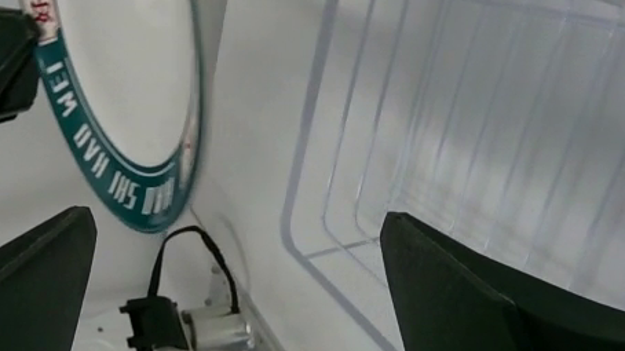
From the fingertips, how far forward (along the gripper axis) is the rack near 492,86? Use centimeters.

21

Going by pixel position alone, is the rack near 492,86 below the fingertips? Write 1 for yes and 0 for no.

0

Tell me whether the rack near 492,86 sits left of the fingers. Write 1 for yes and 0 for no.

0

